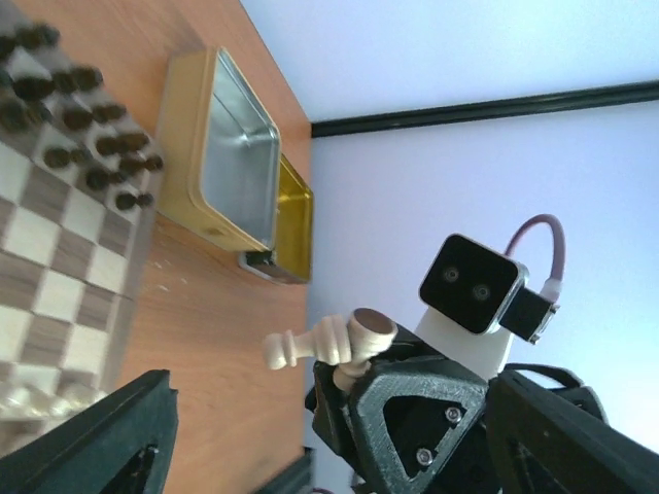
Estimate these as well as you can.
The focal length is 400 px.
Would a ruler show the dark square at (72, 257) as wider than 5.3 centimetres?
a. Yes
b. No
b

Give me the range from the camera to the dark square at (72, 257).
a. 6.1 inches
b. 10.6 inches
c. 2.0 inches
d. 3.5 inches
b

